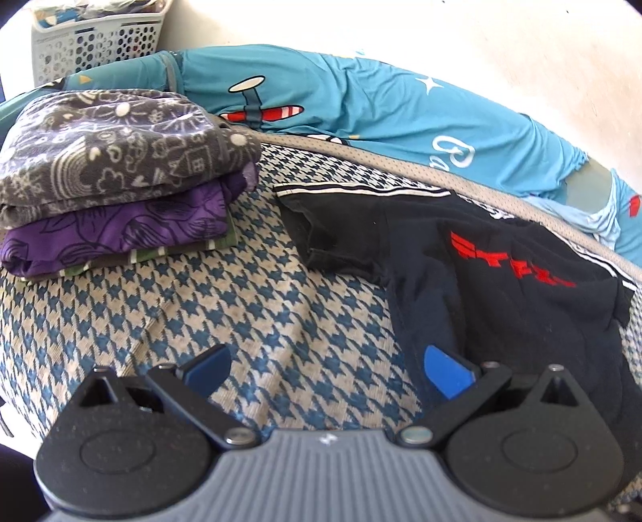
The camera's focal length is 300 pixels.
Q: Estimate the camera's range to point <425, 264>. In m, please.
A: The depth is 0.270 m.
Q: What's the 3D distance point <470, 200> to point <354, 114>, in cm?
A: That's roughly 23.8 cm.
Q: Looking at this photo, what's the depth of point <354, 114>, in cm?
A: That's 44.5 cm.
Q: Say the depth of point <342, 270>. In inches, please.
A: 10.9 in, roughly.
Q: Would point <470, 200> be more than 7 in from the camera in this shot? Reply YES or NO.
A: YES
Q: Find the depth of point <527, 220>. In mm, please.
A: 394 mm from the camera.
